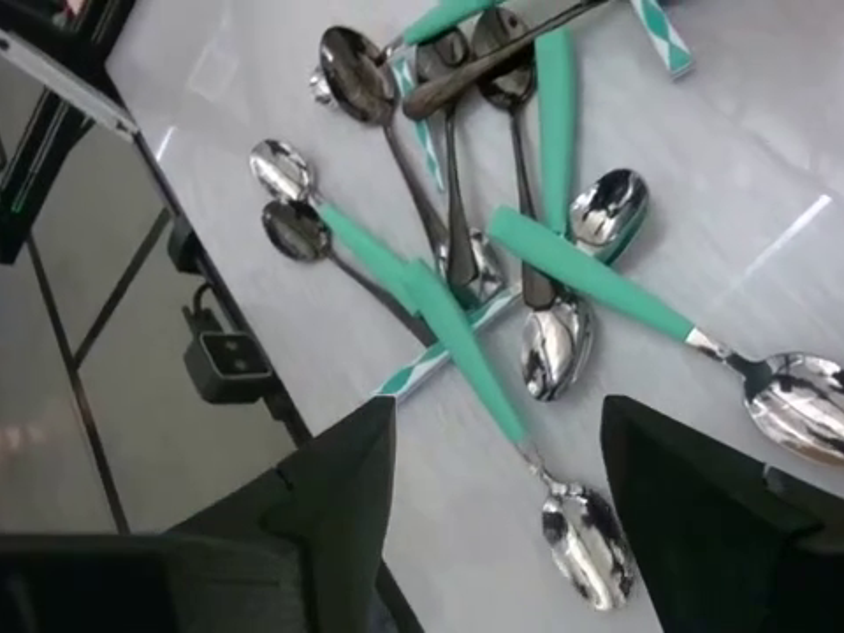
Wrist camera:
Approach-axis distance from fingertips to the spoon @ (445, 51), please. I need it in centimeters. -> 27.3 centimeters
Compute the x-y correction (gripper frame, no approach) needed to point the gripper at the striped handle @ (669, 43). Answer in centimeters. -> right: 9.7 centimeters and up: 8.4 centimeters
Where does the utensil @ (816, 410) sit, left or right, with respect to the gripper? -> right
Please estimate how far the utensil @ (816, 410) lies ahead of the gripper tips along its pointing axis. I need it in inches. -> 3.8 inches
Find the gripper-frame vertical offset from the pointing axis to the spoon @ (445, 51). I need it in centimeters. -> up: 8.6 centimeters
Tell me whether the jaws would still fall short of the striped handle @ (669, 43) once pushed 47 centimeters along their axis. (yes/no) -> no
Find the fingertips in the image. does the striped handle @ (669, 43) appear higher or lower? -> higher
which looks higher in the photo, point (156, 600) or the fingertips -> the fingertips
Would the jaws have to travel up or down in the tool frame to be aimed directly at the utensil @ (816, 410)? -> down
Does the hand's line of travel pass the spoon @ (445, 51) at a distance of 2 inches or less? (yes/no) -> no
